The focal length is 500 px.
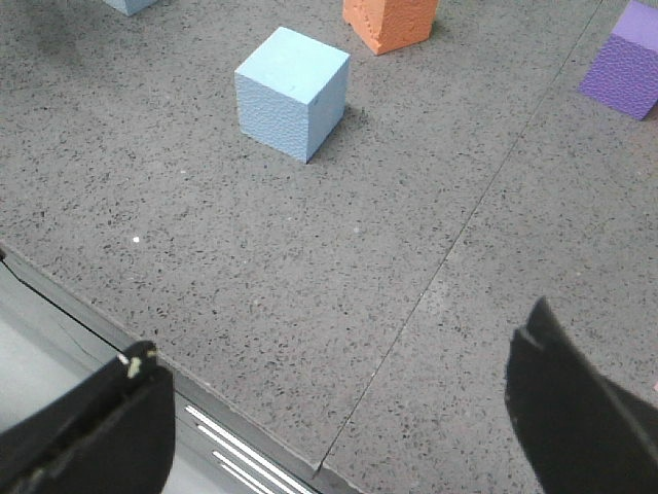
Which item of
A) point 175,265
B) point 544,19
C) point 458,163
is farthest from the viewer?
point 544,19

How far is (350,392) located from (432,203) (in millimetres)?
153

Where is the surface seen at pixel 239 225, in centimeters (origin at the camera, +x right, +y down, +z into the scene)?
(-6.0, -0.6, 34.9)

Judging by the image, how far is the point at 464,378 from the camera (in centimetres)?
30.2

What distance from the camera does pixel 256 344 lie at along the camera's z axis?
304mm

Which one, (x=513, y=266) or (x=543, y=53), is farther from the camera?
(x=543, y=53)

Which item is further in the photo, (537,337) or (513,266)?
(513,266)

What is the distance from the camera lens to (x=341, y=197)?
1.211 ft

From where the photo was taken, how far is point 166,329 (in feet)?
0.999

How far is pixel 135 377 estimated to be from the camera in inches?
3.86

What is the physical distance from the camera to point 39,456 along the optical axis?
71 millimetres

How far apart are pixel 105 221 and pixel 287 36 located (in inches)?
7.20

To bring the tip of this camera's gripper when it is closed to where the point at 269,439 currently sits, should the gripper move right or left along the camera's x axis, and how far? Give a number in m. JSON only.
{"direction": "left", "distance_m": 0.034}

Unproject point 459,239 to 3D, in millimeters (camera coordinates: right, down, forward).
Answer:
(94, 3, 356)

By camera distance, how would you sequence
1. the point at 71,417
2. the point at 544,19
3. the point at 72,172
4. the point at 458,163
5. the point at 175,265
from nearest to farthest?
1. the point at 71,417
2. the point at 175,265
3. the point at 72,172
4. the point at 458,163
5. the point at 544,19

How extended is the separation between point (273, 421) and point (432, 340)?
10.7cm

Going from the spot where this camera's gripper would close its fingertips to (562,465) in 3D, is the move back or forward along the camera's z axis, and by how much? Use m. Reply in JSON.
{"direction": "back", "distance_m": 0.024}

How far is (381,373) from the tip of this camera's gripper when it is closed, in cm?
19.2

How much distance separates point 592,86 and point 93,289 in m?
0.428

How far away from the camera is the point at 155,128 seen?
1.287 ft

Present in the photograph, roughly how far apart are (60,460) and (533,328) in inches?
3.67

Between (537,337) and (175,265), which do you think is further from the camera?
(175,265)

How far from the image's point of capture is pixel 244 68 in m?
0.347

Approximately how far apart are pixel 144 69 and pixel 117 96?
3.6cm

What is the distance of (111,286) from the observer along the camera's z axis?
31.7 cm

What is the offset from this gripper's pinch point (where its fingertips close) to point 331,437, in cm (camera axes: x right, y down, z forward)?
(0.0, 7.9, 16.1)

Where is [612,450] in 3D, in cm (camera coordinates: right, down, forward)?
(4.3, 3.2, 7.6)
